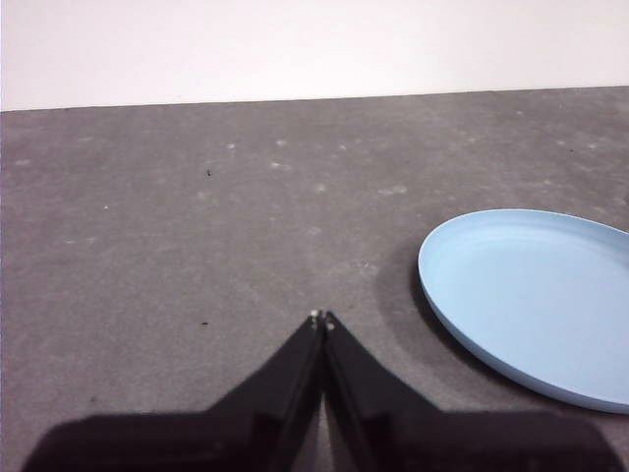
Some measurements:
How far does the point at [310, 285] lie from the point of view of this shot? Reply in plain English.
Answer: I'd estimate 33.1 cm.
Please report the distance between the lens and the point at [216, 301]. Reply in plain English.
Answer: Approximately 31.2 cm.
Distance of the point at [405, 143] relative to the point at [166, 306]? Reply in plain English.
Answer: About 39.6 cm apart.
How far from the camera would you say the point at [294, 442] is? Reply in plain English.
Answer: The point at [294, 442] sits about 8.4 cm away.
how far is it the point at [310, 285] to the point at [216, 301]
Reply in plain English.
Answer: Roughly 6.8 cm in a straight line.
